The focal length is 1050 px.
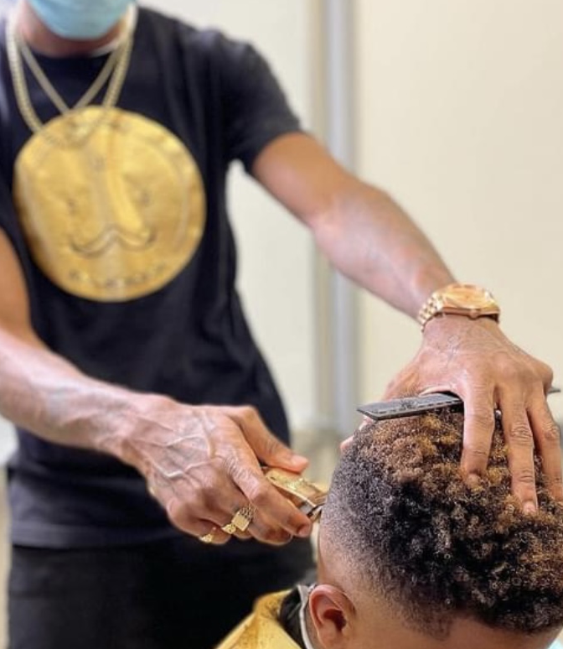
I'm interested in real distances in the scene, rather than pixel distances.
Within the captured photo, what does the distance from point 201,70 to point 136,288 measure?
0.29m

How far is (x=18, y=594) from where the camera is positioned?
49.7 inches

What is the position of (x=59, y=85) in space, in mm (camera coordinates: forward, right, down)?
(1280, -269, -289)

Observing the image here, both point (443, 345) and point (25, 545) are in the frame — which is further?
point (25, 545)

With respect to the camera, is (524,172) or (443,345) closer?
(443,345)

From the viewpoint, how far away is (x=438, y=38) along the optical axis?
1869 millimetres

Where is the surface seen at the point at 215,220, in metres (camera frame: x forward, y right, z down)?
(1.34, -0.08, -0.13)

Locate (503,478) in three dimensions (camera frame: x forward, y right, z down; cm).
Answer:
(76, 16, 11)

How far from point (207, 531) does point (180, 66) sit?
2.21 feet

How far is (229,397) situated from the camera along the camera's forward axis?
1313 millimetres

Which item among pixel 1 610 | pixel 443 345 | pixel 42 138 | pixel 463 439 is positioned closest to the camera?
pixel 463 439

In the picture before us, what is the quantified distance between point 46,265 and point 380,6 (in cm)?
87

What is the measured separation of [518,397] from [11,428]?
1.12 meters

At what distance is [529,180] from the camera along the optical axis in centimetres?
198

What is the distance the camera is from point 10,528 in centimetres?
129

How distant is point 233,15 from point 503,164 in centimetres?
57

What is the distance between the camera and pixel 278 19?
1.80 m

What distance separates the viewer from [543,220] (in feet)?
6.55

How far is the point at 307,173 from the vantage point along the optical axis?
129cm

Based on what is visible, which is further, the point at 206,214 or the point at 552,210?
the point at 552,210

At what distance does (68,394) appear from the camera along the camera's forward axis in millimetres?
1047

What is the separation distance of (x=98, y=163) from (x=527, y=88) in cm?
99

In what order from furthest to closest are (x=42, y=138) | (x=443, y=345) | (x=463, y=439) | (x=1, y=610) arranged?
(x=1, y=610) → (x=42, y=138) → (x=443, y=345) → (x=463, y=439)
